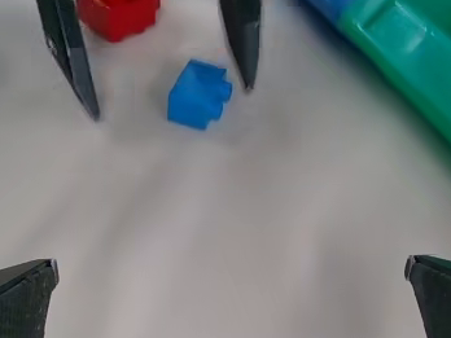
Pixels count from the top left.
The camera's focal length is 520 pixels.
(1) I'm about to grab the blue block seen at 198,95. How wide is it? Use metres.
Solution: 0.023 m
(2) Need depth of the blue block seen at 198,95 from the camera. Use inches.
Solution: 9.1 in
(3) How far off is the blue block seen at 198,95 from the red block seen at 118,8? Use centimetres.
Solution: 7.4 cm
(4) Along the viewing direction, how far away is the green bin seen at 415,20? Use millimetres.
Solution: 233 mm
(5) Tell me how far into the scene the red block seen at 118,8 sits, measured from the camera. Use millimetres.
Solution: 261 mm
